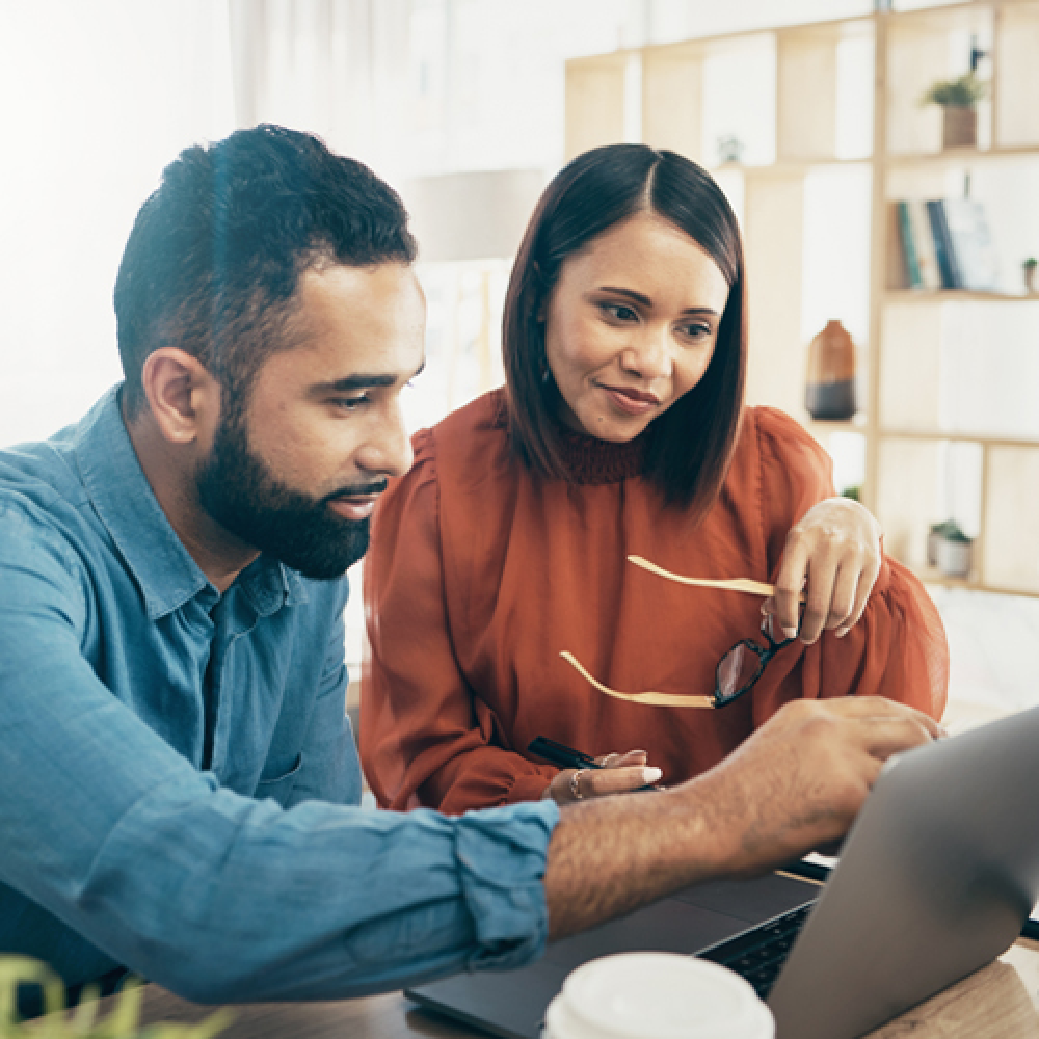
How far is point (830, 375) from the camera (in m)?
3.875
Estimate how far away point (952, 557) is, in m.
3.787
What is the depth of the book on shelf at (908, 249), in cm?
366.6
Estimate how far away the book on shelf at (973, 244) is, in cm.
373.4
